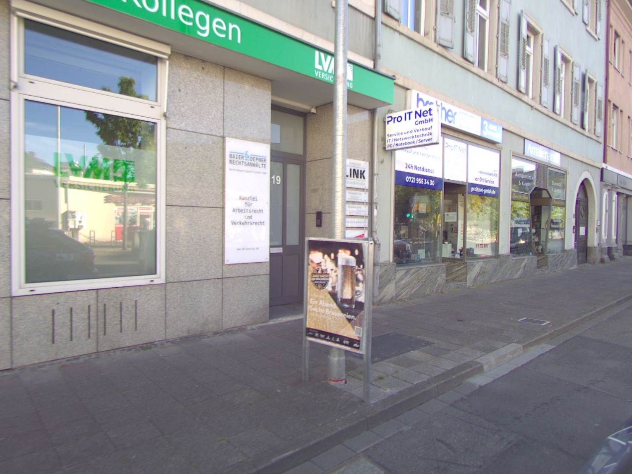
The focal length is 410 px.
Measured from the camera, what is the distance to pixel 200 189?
194 inches

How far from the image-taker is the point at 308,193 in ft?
23.1

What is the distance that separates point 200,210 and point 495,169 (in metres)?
8.34

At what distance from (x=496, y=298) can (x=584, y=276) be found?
581 centimetres

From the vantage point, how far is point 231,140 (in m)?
5.17

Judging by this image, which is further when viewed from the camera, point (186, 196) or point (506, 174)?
point (506, 174)

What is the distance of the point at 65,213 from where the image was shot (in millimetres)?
3945

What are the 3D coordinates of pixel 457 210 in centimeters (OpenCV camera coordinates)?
(377, -68, 1128)

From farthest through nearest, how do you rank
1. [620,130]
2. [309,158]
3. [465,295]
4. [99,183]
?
[620,130]
[465,295]
[309,158]
[99,183]

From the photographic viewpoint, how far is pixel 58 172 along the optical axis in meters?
3.89

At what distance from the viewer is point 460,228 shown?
11247mm

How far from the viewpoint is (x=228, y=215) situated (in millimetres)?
5196

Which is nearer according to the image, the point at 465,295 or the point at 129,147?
the point at 129,147

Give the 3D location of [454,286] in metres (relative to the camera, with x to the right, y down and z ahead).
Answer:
(2.99, 1.04, 9.17)

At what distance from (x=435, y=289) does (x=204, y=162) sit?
222 inches

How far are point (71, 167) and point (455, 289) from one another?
24.4ft

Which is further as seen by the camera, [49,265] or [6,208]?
[49,265]

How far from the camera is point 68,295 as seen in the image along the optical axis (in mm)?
3940

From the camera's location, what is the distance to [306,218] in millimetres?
7080

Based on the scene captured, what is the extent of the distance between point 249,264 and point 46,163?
258 cm

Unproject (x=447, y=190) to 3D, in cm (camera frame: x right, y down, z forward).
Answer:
(312, -109, 1005)

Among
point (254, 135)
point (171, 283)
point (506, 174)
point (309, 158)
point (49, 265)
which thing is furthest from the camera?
point (506, 174)

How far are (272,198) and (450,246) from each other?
5599 mm
